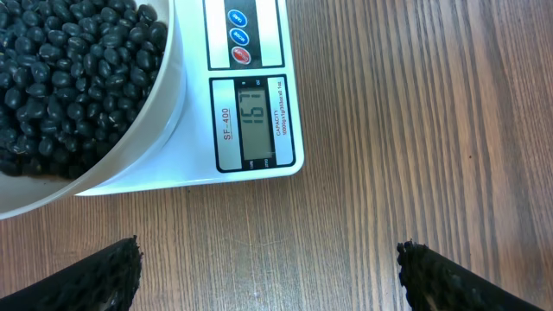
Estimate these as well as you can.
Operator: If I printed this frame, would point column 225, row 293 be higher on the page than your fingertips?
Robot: No.
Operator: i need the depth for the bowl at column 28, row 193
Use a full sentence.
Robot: The bowl has a depth from the camera of 15.0 centimeters.
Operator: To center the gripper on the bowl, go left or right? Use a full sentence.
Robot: With respect to the fingers, the bowl is located on the left.
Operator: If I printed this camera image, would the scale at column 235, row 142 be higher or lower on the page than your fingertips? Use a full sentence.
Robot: The scale at column 235, row 142 is higher in the camera image.
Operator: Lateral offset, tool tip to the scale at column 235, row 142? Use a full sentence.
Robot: Measured left/right from the fingertips, the scale sits 2.9 centimeters left.
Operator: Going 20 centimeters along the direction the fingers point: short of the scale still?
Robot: No
